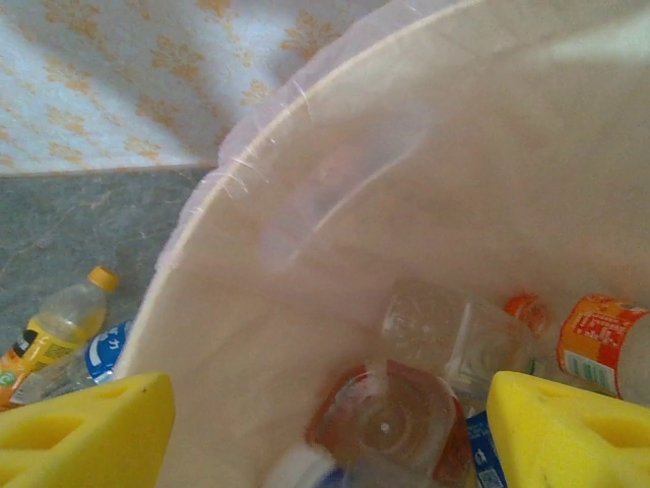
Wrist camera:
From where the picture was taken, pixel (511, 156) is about 17.6 cm away.
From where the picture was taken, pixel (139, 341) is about 10.2 cm away.
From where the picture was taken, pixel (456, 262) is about 22.3 cm away.
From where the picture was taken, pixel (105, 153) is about 56.5 cm away.
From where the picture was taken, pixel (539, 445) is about 7.2 cm away.
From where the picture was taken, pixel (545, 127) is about 16.2 cm away.
